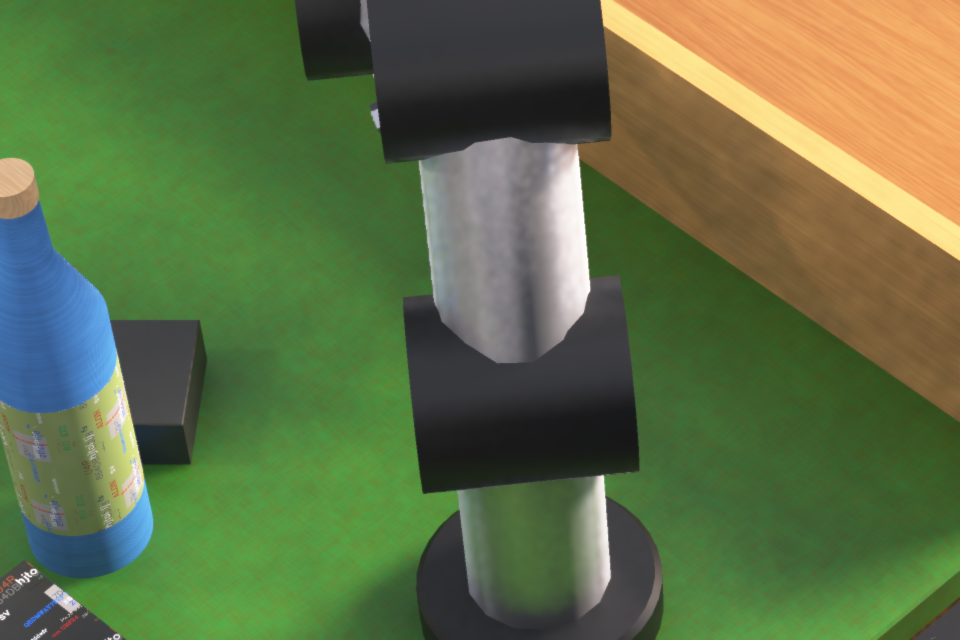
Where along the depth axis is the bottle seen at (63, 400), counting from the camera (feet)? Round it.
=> 7 feet
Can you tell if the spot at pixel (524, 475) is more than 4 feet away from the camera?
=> yes
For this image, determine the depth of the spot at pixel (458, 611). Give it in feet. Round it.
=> 7 feet
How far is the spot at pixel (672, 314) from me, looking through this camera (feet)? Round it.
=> 7 feet
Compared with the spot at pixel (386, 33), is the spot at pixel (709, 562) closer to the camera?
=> no
